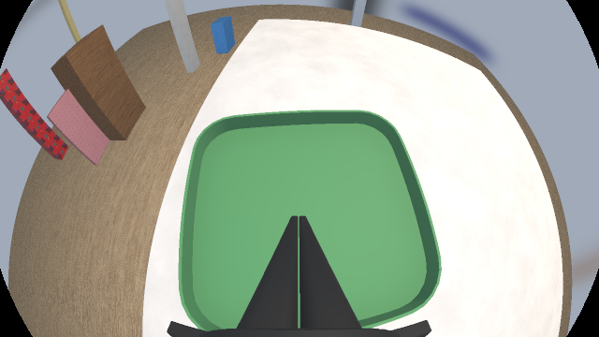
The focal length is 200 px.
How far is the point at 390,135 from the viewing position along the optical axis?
221 mm

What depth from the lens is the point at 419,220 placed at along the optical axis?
17.2 centimetres

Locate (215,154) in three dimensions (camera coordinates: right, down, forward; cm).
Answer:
(-9.4, -1.5, 20.7)

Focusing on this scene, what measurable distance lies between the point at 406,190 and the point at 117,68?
1.932m

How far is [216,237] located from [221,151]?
96 millimetres

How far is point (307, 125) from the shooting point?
233mm

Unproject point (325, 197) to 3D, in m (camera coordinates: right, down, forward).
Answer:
(0.025, 0.028, 0.188)

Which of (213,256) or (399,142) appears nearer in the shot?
(213,256)

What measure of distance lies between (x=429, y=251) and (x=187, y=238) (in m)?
0.229

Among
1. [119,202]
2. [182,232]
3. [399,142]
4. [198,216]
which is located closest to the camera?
[182,232]

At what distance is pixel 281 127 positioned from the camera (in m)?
0.230

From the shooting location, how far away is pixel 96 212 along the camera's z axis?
2.938 ft

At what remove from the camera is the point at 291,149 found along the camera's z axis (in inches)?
8.46

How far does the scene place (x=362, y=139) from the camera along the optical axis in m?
0.226

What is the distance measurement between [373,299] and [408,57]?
495 millimetres

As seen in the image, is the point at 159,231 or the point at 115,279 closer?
the point at 159,231

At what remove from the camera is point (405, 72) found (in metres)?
0.331

